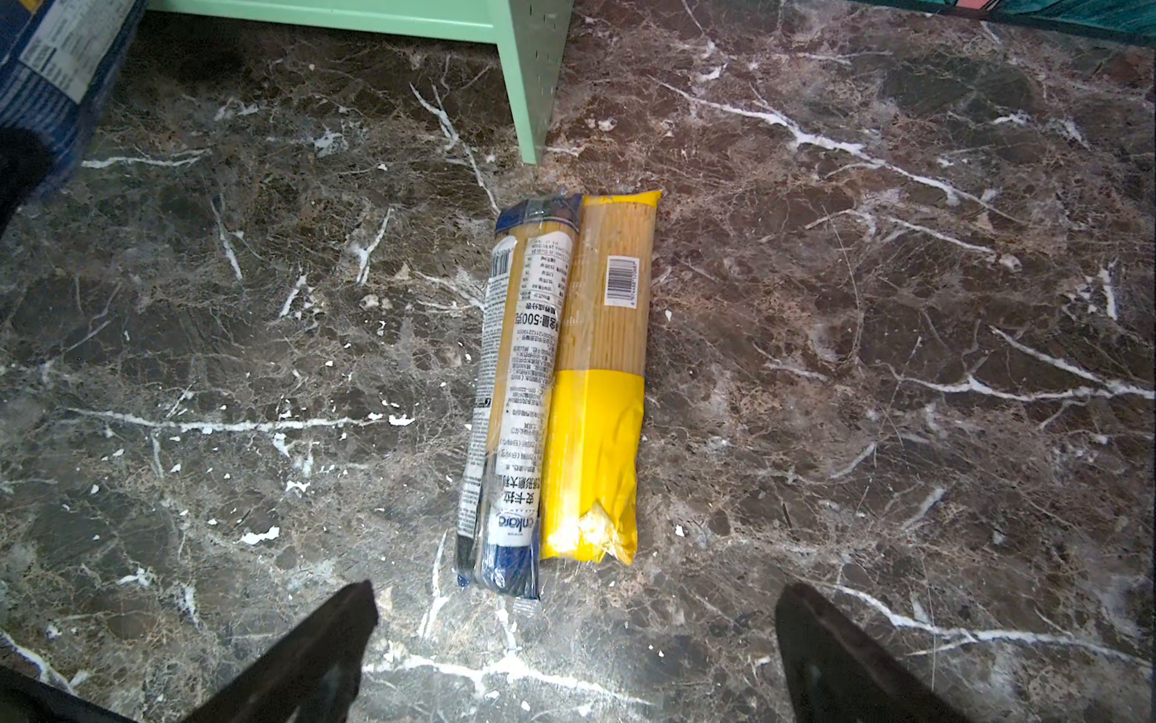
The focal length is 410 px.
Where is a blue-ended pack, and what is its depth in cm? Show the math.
Location: (500, 525)
Edge pixels: (494, 589), (537, 199)
Apparent size = sqrt((537 - 494)^2 + (589 - 199)^2) = 392 px
Actual size ≈ 25.9 cm
Depth = focal length * actual size / apparent size = 410 * 25.9 / 392 = 27.1 cm
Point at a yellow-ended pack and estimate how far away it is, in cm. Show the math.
Location: (596, 410)
Edge pixels: (586, 560), (611, 195)
Apparent size = sqrt((611 - 586)^2 + (560 - 195)^2) = 366 px
Actual size ≈ 25.5 cm
Depth = focal length * actual size / apparent size = 410 * 25.5 / 366 = 28.6 cm
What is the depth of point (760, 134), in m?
0.360
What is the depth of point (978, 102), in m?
0.353
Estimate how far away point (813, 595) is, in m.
0.082
